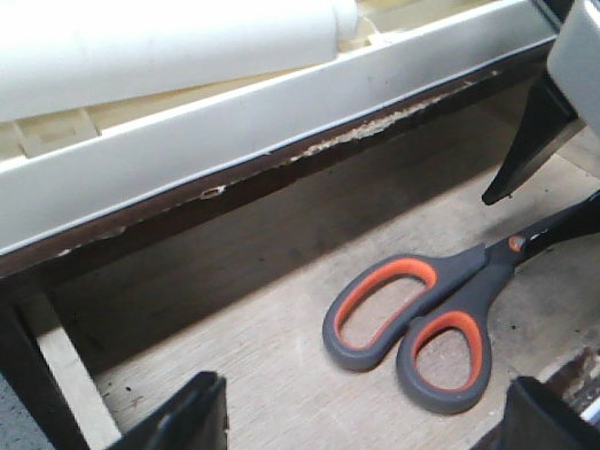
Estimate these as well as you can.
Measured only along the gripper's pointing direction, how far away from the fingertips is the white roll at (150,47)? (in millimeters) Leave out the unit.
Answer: 83
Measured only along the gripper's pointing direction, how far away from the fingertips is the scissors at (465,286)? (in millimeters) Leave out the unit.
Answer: 156
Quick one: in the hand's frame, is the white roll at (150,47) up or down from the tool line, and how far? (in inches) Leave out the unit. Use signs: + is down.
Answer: -2.7
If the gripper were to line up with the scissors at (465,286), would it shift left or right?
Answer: right
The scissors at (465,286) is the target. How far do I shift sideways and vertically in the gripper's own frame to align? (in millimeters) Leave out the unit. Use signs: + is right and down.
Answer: 50, 41
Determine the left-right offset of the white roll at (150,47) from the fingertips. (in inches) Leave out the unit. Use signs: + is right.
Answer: -2.5
